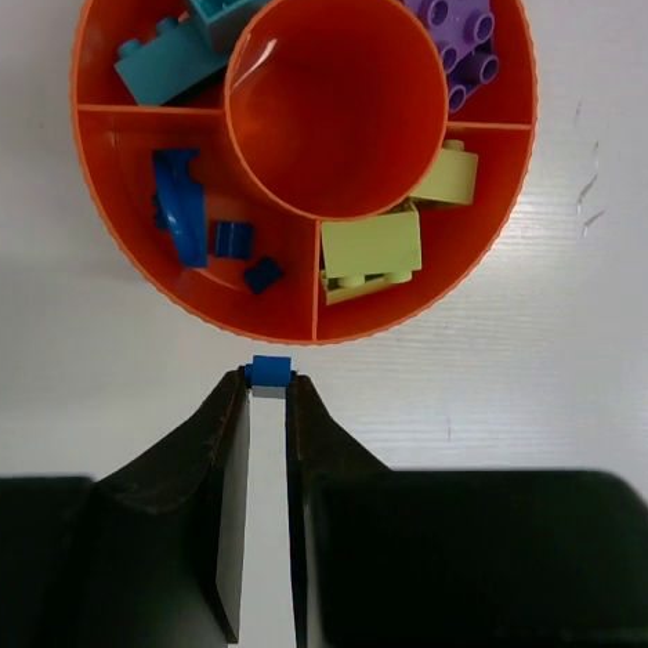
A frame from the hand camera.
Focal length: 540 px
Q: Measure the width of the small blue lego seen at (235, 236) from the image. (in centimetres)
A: 1.5
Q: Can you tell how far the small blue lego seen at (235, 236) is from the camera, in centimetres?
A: 23.3
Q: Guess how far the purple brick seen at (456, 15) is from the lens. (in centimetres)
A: 16.8
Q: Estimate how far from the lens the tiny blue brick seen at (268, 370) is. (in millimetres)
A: 137
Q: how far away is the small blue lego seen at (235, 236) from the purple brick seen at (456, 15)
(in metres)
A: 0.117
